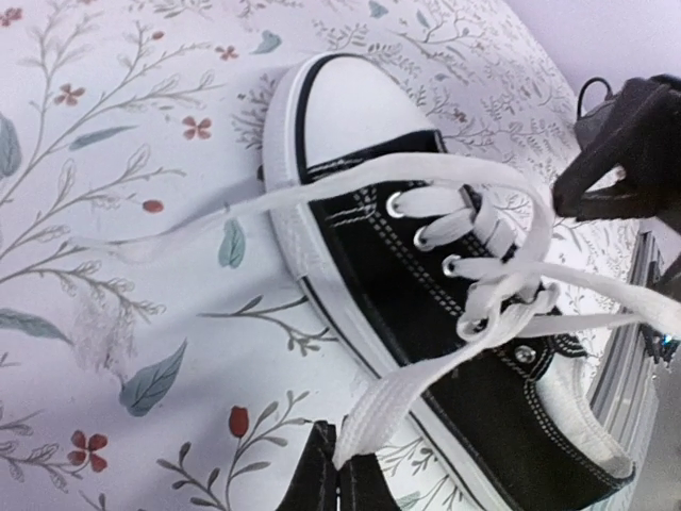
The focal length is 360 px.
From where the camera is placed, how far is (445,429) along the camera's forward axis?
12.7 cm

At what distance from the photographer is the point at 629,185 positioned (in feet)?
0.44

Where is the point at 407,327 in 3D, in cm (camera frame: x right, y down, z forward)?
(2.5, 2.8, 12.8)

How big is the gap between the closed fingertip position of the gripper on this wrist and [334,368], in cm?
4.5

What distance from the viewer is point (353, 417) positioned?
0.09m

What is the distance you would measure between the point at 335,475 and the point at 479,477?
0.317ft

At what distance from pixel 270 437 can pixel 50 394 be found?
7.9 cm

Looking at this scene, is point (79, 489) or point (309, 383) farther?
point (309, 383)

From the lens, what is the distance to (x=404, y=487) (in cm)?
13.4

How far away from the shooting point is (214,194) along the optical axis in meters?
0.14

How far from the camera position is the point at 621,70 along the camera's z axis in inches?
17.38

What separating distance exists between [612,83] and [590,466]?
0.64 m

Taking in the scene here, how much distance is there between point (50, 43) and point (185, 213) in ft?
0.39

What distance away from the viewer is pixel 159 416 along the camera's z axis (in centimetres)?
10.2

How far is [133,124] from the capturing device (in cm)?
12.9

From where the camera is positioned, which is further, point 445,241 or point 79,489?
point 445,241

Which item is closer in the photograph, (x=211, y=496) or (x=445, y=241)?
(x=211, y=496)

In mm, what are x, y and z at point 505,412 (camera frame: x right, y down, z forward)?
(73, 70, 135)

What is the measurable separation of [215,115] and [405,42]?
0.603 ft

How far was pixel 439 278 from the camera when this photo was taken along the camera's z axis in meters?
0.14

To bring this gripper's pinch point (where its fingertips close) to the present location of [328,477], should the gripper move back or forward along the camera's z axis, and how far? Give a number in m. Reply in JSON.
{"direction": "back", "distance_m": 0.027}

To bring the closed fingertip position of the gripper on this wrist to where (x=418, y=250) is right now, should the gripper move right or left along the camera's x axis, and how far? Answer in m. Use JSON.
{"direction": "right", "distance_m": 0.031}

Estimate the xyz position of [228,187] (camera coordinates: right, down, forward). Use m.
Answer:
(-0.045, -0.026, 0.142)

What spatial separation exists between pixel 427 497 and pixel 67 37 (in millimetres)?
279

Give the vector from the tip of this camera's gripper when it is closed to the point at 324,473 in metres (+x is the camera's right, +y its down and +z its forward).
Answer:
(-0.003, -0.005, -0.027)
